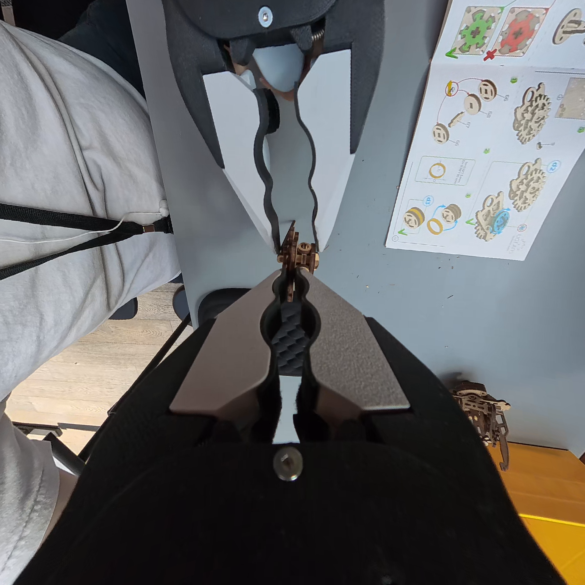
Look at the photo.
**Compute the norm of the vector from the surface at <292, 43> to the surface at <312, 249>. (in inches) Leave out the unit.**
4.0

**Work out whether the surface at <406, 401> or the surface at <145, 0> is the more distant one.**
surface at <145, 0>

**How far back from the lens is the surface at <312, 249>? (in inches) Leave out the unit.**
6.4

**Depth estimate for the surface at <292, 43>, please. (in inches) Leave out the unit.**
4.6

